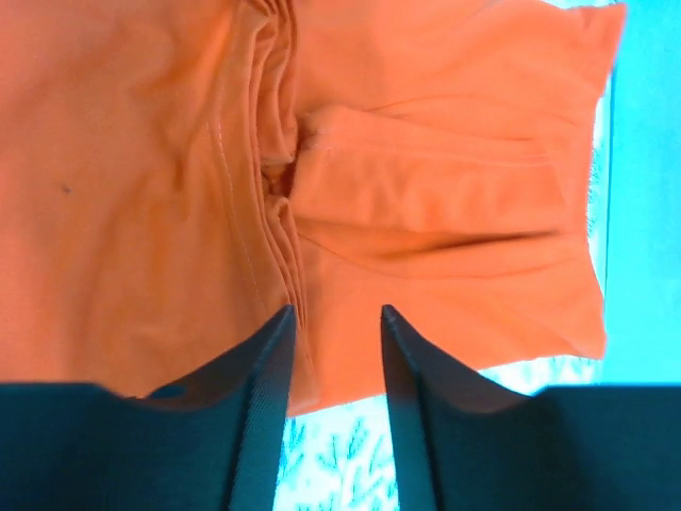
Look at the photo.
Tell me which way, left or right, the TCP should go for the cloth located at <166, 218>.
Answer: Hmm, left.
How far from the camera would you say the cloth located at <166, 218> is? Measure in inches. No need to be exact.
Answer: It's about 7 in away.
